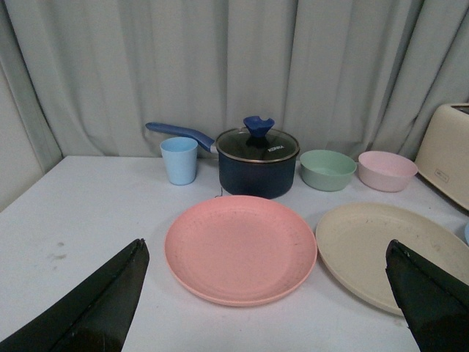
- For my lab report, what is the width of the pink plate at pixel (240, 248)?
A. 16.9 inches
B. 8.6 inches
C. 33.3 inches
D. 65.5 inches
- B.
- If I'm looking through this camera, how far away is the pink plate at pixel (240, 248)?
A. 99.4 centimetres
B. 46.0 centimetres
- B.
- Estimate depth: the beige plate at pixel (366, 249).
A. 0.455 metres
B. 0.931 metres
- A.
